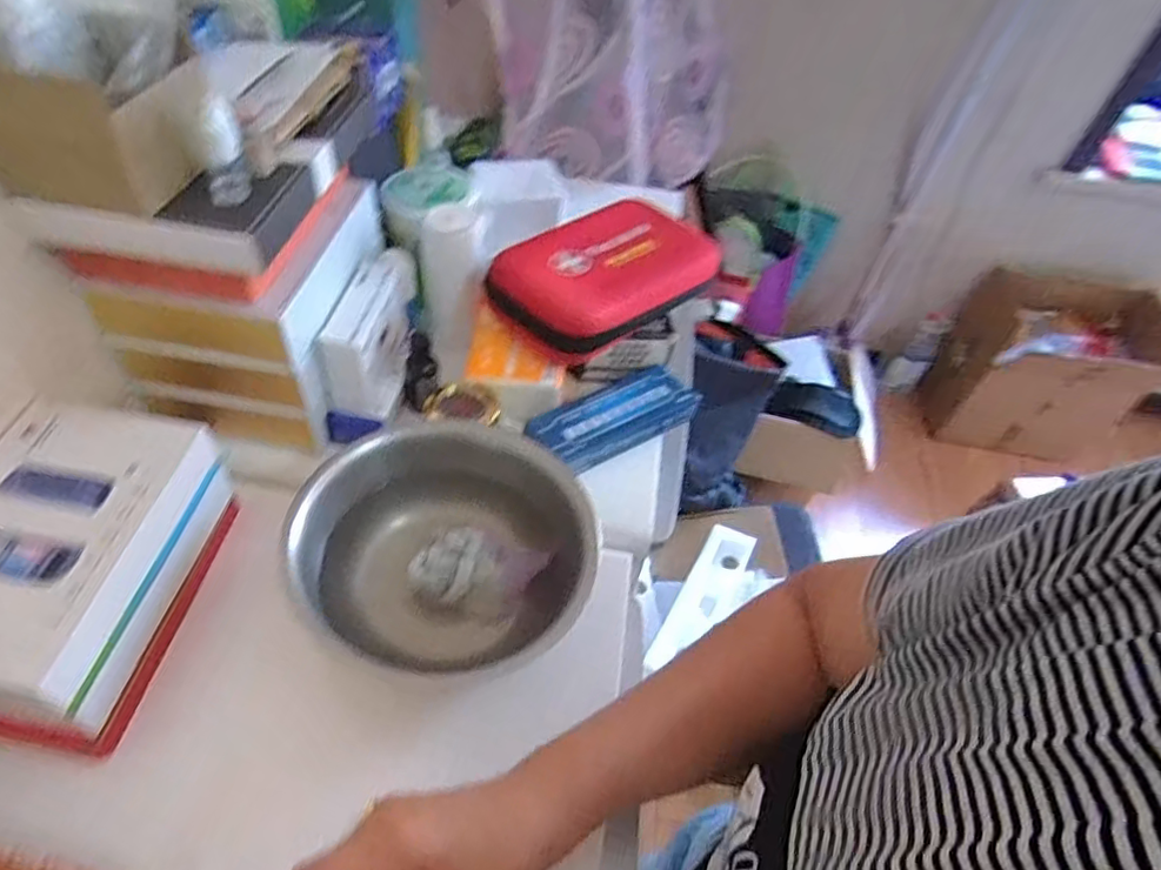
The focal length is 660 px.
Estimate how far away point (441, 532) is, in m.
0.45
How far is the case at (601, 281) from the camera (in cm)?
60.7
